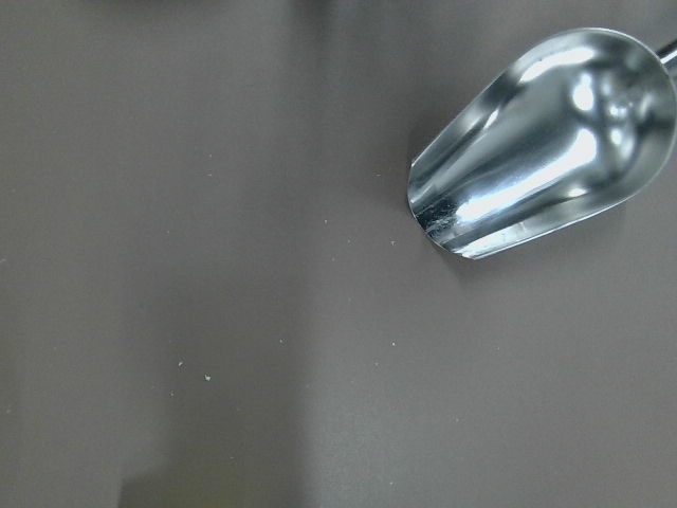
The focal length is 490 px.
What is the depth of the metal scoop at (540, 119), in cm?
29.0
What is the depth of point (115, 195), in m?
0.307
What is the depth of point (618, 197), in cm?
28.4
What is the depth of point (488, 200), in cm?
29.0
